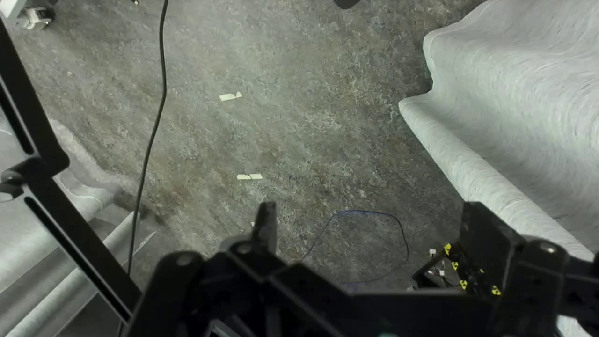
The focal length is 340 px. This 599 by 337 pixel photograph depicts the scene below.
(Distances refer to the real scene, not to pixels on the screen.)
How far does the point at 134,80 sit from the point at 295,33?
31.37 inches

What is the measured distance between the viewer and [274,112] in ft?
5.155

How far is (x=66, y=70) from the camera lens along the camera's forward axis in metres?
1.637

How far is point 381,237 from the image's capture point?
176.2cm

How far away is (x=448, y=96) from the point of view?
1.154 metres

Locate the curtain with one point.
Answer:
(514, 107)

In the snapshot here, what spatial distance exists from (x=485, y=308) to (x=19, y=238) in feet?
6.354

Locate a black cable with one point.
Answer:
(159,113)

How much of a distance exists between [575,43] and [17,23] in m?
2.040

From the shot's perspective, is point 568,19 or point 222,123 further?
point 222,123

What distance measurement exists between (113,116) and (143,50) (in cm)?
38.5

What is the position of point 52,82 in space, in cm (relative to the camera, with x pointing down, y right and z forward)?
(-42.2, -120.5, 167.2)

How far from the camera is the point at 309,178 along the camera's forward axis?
5.501 ft

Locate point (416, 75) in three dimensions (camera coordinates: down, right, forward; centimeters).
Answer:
(-39.0, 48.1, 142.0)

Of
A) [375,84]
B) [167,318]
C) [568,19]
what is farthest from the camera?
[375,84]

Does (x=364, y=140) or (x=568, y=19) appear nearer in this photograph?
(x=568, y=19)

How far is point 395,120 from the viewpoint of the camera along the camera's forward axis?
4.937ft

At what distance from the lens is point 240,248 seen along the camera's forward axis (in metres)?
0.115

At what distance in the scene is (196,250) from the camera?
197.7 cm

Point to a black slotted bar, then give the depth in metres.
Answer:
(42, 173), 0.322 metres
